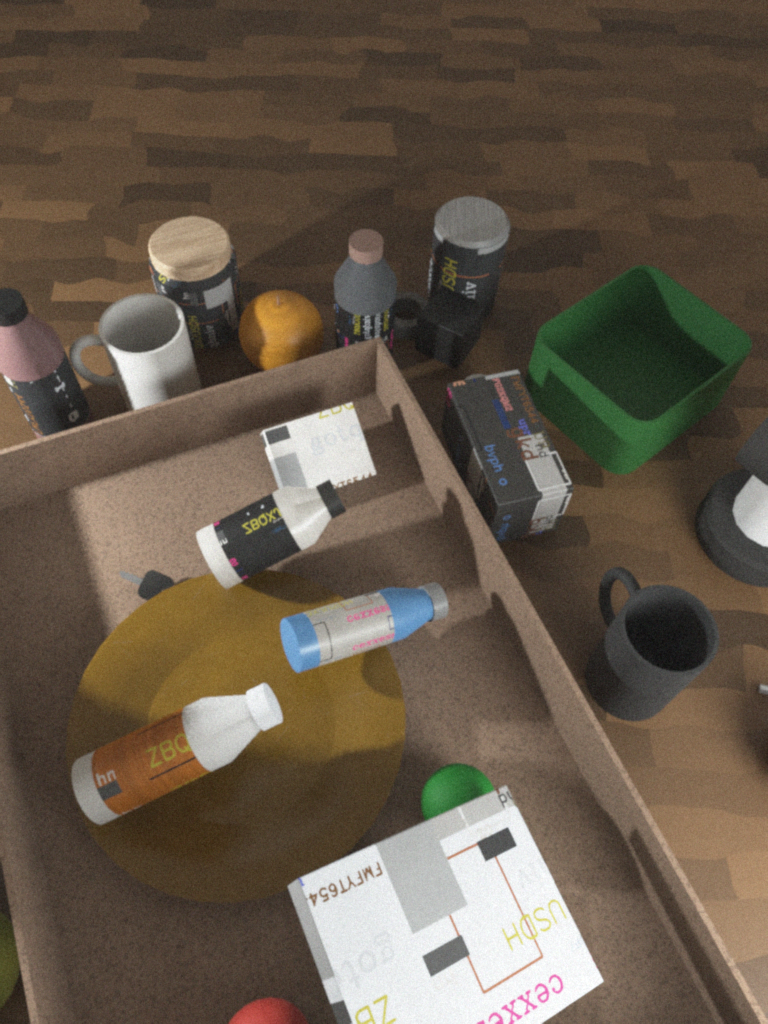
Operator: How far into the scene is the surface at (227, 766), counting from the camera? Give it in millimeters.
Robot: That's 623 mm.
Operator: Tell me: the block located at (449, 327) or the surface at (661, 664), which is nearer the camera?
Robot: That would be the surface at (661, 664).
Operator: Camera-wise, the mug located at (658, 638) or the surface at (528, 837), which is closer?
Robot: Going with the surface at (528, 837).
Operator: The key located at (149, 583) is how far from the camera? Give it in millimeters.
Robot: The key located at (149, 583) sits about 689 mm away.
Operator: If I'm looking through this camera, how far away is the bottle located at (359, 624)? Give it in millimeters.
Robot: I'd say 617 mm.
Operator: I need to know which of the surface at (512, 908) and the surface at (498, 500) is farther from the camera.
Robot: The surface at (498, 500) is the farther one.
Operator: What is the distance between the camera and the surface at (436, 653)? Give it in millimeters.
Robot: I'd estimate 680 mm.
